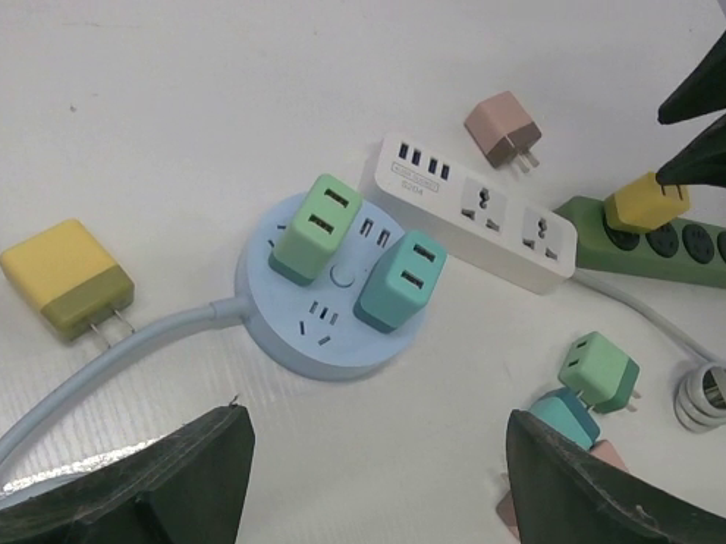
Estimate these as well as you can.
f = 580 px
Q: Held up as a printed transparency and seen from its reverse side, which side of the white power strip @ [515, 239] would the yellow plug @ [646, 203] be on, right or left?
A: Left.
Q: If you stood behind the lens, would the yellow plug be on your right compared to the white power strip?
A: Yes.
